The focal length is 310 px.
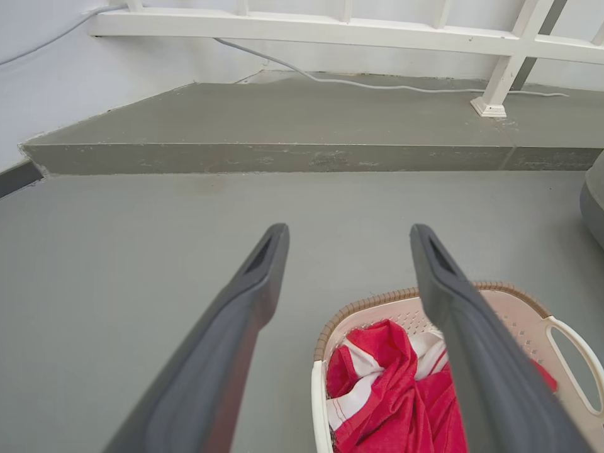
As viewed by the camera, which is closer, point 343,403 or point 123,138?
point 343,403

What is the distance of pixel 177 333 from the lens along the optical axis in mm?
458

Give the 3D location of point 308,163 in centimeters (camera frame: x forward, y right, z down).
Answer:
(65.6, 1.4, -13.4)

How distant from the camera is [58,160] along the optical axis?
635 millimetres

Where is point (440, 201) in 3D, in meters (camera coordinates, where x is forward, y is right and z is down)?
(0.618, 0.290, -0.054)

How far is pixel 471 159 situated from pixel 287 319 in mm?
532

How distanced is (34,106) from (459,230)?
81.7 centimetres

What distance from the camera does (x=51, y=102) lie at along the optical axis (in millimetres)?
595

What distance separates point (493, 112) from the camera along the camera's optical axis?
70.3 centimetres

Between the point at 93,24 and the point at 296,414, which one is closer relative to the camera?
the point at 296,414

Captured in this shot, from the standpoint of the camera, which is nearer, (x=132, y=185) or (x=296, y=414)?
(x=296, y=414)

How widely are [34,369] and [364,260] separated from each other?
0.487 m

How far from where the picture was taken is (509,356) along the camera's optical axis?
5.9cm

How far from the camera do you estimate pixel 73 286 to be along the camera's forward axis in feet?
1.664

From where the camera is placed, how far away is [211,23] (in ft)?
1.855

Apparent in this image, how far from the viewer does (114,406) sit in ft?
1.322

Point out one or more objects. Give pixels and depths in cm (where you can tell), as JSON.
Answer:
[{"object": "pale cable", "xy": [378, 87]}, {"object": "low raised step", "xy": [314, 158], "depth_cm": 64.4}, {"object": "white railing", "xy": [376, 32], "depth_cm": 57.1}]

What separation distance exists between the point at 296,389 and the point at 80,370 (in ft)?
0.933
